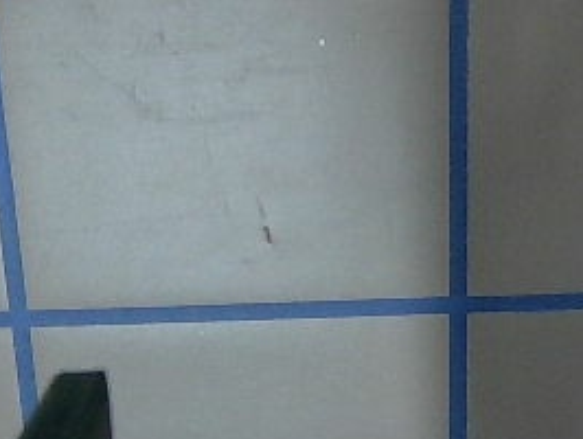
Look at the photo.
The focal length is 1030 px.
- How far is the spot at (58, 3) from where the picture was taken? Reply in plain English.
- The spot at (58, 3) is at a depth of 0.512 meters.
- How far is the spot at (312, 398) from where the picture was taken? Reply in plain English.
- The spot at (312, 398) is at a depth of 0.580 meters.
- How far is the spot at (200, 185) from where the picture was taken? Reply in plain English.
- The spot at (200, 185) is at a depth of 0.541 meters.
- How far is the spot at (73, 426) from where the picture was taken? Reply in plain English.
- The spot at (73, 426) is at a depth of 0.130 meters.
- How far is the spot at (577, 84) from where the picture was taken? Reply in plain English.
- The spot at (577, 84) is at a depth of 0.514 meters.
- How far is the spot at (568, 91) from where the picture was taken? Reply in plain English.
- The spot at (568, 91) is at a depth of 0.516 meters.
